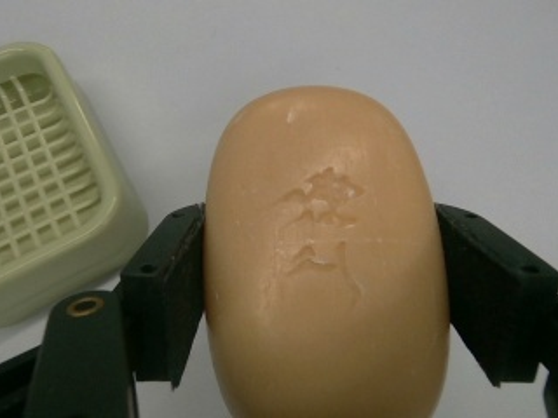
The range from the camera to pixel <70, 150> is 17.9 centimetres.
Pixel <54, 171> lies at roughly 17.5 centimetres from the camera.
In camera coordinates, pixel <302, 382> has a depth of 6.9 centimetres.
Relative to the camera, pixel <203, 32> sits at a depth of 23.7 centimetres.
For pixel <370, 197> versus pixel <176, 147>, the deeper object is pixel <176, 147>.
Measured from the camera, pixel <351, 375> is 6.9 centimetres away.
